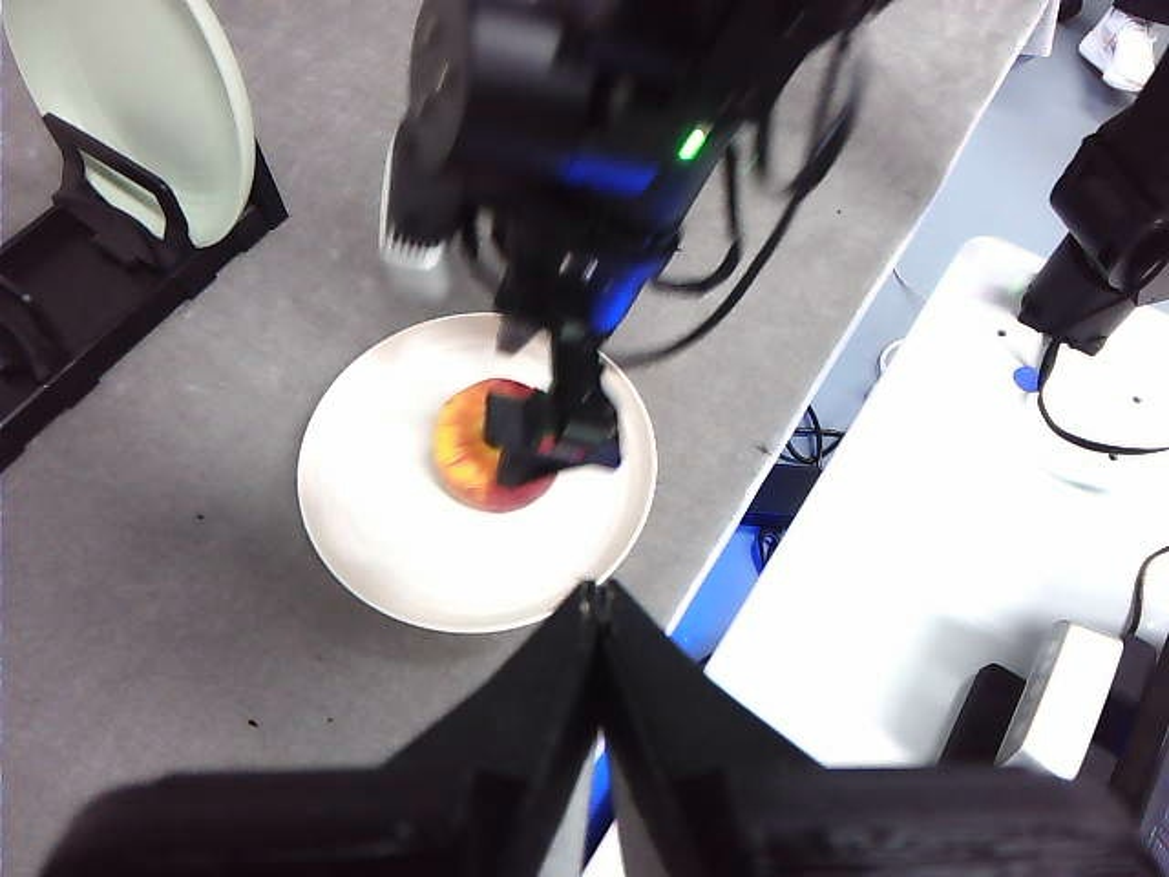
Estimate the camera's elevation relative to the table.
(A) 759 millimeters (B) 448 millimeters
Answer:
(B)
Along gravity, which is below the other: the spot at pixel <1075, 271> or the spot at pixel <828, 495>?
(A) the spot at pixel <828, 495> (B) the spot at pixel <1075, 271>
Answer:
(A)
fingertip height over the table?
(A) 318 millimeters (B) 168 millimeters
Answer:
(A)
